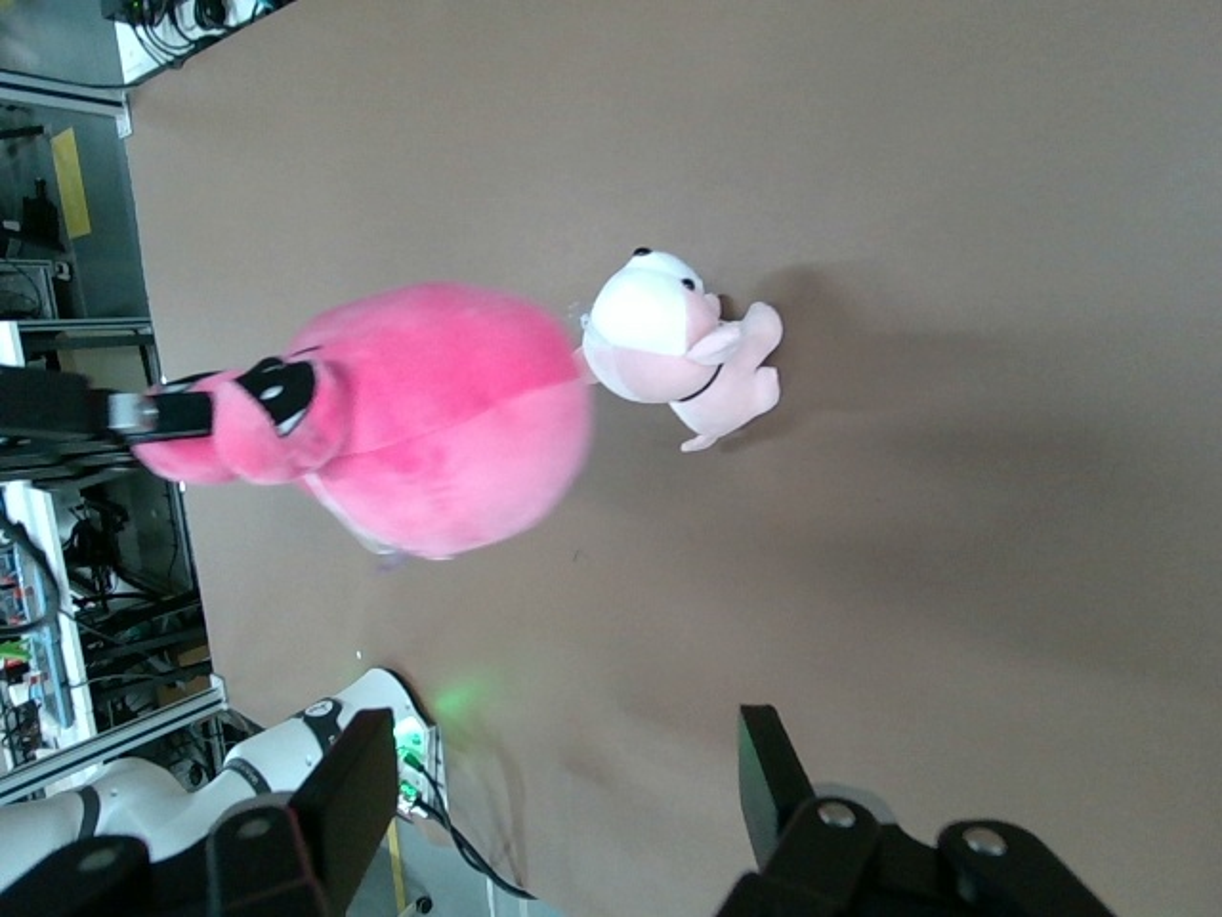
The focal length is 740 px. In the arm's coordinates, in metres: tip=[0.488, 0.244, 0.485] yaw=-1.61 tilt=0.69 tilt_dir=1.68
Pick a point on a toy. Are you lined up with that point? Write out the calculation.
Toy: at (659, 344)
Where the gripper would land, going straight down: (1019, 430)
Error right in the picture ≈ -0.211 m
Error up in the picture ≈ 0.063 m
Picture right, in the arm's axes = (cos(yaw), sin(yaw)) = (cos(-1.61), sin(-1.61)) = (-0.039, -0.999)
Picture up, in the arm's axes = (-sin(yaw), cos(yaw)) = (0.999, -0.039)
Move = error right × picture right + error up × picture up = -0.211 × (-0.039, -0.999) + 0.063 × (0.999, -0.039) = (0.071, 0.208) m
Goal = tip + move = (0.488, 0.244) + (0.071, 0.208) = (0.559, 0.452) m
Distance to move = √(0.071² + 0.208²) = 0.220 m
Lined up (within 0.02 m)? 0.220 ≥ 0.02, so no
